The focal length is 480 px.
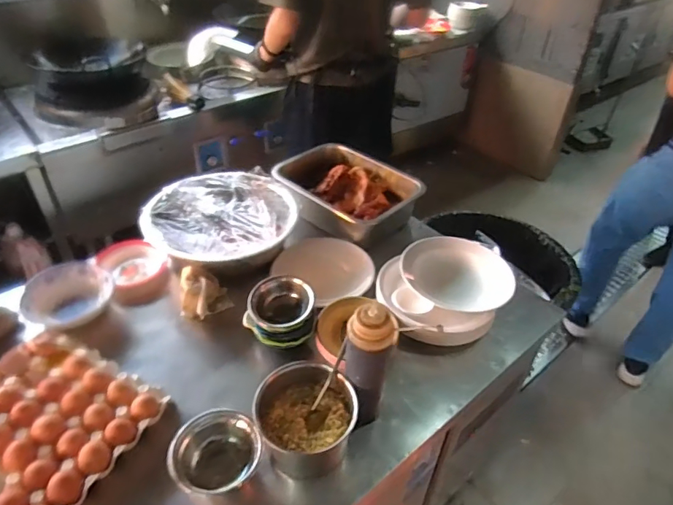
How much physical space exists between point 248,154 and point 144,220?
1208 mm

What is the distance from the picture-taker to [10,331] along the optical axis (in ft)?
3.24

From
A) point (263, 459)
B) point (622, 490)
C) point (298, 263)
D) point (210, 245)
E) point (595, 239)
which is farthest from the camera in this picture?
point (595, 239)

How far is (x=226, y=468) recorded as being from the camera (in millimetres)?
776

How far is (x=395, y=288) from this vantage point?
1027 millimetres

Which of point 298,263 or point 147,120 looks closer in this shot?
point 298,263

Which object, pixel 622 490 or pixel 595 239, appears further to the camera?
pixel 595 239

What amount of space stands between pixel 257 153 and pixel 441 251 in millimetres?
1385

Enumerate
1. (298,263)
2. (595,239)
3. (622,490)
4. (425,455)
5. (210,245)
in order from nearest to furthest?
1. (425,455)
2. (210,245)
3. (298,263)
4. (622,490)
5. (595,239)

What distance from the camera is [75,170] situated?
175.5 cm

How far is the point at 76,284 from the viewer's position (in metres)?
1.04

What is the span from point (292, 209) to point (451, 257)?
39.4 cm

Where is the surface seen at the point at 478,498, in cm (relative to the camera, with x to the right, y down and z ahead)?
(46.7, 81.1, 157.9)

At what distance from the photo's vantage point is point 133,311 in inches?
38.72

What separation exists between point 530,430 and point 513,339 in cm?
94.1

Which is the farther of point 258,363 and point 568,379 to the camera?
point 568,379

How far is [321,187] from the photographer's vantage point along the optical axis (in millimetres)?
1319

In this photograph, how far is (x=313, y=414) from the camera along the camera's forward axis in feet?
2.53

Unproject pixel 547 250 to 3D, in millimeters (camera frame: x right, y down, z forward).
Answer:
(744, -6, 1694)

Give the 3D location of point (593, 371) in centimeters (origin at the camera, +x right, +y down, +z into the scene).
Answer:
(104.4, 48.3, 195.1)

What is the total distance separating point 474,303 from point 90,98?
1.84 meters

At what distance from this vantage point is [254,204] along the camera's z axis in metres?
1.21

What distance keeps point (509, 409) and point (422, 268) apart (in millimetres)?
1013
